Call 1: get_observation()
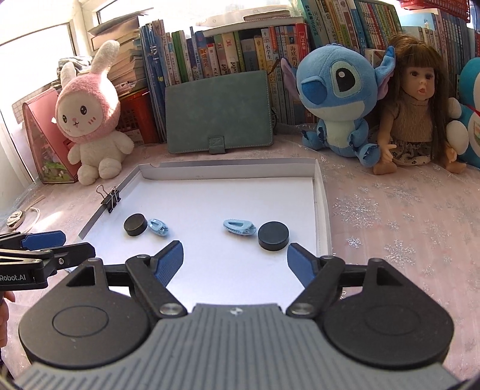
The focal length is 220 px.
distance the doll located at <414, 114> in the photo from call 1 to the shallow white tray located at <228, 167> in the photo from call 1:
12.8 in
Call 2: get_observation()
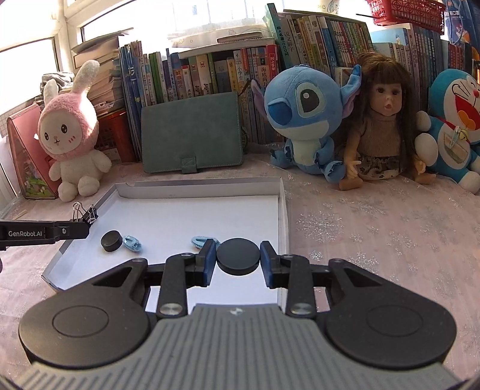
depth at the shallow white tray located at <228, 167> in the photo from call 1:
13.0 in
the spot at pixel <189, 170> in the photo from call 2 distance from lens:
17.1 in
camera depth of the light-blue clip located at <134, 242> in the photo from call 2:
10.3 in
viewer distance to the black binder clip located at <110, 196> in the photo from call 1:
11.8 in
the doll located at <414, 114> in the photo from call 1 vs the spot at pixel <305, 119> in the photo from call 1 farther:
the spot at pixel <305, 119> in the photo from call 1
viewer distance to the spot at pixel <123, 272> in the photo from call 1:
3.1 in
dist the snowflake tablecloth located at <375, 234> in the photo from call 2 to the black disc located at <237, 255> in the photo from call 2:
8.5 in
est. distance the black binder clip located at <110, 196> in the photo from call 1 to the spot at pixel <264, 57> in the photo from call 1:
15.3 in
